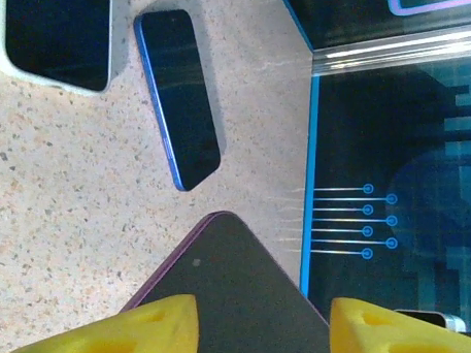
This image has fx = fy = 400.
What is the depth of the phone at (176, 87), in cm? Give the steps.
True span ≈ 14.5 cm
Edge pixels: (160, 11), (198, 183)
Span in pixels = √((198 − 160)² + (183 − 11)²) = 176 px
Depth = focal length × true span / span in pixels = 400 × 14.5 / 176 = 33.0 cm
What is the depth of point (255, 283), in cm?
16.8
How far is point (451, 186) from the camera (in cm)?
64.2
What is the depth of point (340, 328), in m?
0.084
